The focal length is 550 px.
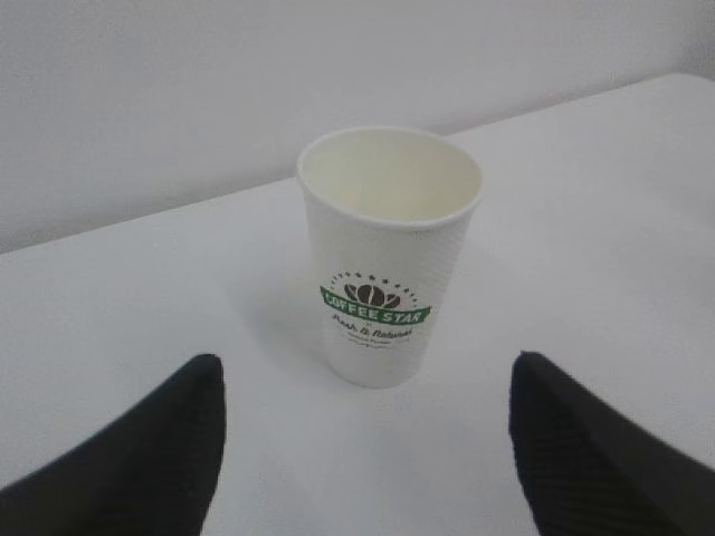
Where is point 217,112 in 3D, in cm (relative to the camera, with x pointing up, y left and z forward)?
(10.5, 10.6, 41.8)

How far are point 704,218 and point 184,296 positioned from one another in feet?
1.338

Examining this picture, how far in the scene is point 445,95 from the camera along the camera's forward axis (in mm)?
539

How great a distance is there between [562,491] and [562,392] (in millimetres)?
16

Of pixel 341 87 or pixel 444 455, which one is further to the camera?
pixel 341 87

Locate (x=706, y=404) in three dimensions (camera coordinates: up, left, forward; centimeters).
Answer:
(-8.3, -18.7, 29.7)

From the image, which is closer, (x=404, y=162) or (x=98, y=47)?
(x=404, y=162)

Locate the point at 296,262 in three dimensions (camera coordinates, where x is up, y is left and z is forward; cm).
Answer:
(-0.9, 4.3, 38.2)

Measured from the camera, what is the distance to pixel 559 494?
0.091m

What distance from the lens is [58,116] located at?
358 mm

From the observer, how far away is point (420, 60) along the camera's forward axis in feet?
1.628

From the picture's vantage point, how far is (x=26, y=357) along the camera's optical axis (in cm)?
30.3

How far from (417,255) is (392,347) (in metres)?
0.066

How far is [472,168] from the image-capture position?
253 millimetres

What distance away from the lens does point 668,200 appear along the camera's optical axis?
47.2 cm

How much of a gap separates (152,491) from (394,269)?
15.9 cm

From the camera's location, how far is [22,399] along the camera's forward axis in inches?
11.05

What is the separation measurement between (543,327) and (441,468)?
0.122 m

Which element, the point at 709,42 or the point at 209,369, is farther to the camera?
the point at 709,42

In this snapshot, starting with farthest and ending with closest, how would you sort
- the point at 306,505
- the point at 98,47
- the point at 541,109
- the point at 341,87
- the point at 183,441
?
the point at 541,109 > the point at 341,87 > the point at 98,47 > the point at 306,505 > the point at 183,441

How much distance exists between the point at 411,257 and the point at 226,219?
0.233 metres

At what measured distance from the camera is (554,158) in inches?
20.75

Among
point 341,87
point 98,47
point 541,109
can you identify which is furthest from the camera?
point 541,109
